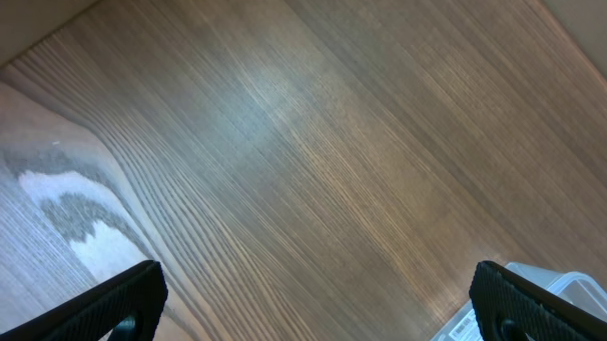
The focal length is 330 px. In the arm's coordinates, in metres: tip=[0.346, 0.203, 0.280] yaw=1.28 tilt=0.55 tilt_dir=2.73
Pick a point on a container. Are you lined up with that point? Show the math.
Container: pixel (573, 286)
Where the gripper would land: (302, 212)
Error right in the picture ≈ 0.263 m
Error up in the picture ≈ -0.066 m
Picture right, in the arm's axes = (cos(yaw), sin(yaw)) = (cos(1.28), sin(1.28)) = (0.287, 0.958)
Picture up, in the arm's axes = (-sin(yaw), cos(yaw)) = (-0.958, 0.287)
Move = error right × picture right + error up × picture up = 0.263 × (0.287, 0.958) + (-0.066) × (-0.958, 0.287) = (0.139, 0.233) m
Target = tip + move = (0.346, 0.203) + (0.139, 0.233) = (0.485, 0.436) m
Length of the move = √(0.139² + 0.233²) = 0.271 m
Lined up (within 0.02 m)? 0.271 ≥ 0.02, so no
